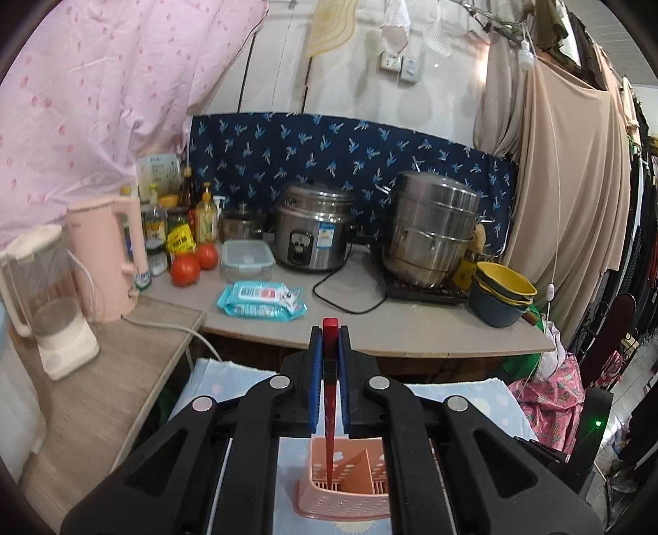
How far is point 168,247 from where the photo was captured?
722 millimetres

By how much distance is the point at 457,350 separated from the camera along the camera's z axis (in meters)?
0.543

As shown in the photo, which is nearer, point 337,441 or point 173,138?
point 337,441

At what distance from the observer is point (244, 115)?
83.1 centimetres

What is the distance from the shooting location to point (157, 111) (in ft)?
1.934

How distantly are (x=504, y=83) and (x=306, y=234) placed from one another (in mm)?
1140

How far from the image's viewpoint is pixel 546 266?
0.920m

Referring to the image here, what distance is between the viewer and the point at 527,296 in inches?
23.04

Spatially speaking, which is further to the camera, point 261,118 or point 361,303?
point 261,118

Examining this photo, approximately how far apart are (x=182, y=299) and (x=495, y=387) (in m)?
0.795

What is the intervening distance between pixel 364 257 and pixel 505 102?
3.270ft

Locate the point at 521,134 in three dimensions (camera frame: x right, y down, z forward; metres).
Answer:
(0.862, -0.593, 0.771)

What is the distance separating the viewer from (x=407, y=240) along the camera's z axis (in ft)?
2.250

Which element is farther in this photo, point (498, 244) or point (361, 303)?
point (498, 244)

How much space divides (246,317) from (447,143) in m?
0.976

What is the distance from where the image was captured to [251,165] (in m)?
0.934

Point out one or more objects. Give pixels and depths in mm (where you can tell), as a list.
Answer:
- wipes packet [263, 300]: 548 mm
- steel steamer pot [432, 230]: 645 mm
- tabletop [411, 329]: 605 mm
- rice cooker [313, 230]: 724 mm
- pink utensil basket [346, 490]

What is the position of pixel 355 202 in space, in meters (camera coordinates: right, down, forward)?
(0.106, -0.260, 0.999)
